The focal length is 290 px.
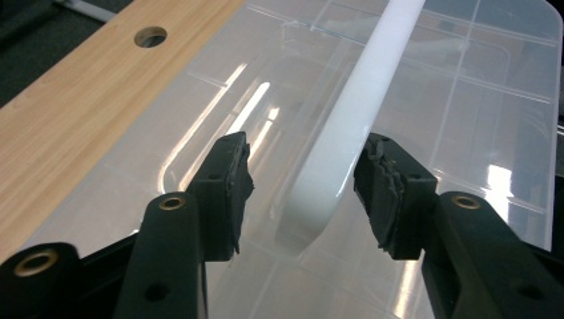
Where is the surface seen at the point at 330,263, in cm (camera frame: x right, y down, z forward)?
(4.8, 10.0, 27.5)

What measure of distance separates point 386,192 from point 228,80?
341 millimetres

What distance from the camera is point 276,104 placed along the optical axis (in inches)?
14.45

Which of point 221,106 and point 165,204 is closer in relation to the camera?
point 165,204

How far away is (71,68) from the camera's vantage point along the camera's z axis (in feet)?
1.323

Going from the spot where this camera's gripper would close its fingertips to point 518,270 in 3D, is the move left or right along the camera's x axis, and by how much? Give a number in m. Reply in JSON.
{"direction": "right", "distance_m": 0.033}

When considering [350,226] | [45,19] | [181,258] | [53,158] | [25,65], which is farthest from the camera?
[45,19]

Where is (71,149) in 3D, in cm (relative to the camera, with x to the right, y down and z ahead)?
(-24.9, -1.1, 33.9)

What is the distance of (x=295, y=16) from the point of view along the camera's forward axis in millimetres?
452

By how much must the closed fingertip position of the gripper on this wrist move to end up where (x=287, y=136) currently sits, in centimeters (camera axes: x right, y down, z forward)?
(-0.2, -3.4, 23.1)

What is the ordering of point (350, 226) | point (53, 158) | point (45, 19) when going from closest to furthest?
1. point (350, 226)
2. point (53, 158)
3. point (45, 19)

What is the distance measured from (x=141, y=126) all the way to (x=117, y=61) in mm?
130

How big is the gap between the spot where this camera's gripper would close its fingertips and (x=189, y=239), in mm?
60

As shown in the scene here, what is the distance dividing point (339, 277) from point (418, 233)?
0.688 feet

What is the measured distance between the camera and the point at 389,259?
27.6cm

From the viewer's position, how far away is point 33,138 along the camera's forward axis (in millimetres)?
347

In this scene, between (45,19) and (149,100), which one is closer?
(149,100)

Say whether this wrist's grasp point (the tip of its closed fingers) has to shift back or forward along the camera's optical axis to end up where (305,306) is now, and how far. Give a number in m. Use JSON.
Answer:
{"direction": "forward", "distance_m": 0.145}

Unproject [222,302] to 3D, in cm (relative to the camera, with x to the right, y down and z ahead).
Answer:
(-5.2, 13.0, 26.0)

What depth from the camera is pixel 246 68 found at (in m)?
0.400

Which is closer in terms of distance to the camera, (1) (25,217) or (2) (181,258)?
(2) (181,258)

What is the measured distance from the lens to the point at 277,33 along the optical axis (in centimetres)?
43.3

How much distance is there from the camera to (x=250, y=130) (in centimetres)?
34.8

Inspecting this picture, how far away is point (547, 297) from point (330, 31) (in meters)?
0.443

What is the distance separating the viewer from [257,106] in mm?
366

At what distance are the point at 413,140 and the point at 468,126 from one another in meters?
0.071

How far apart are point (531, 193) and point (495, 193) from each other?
0.037 meters
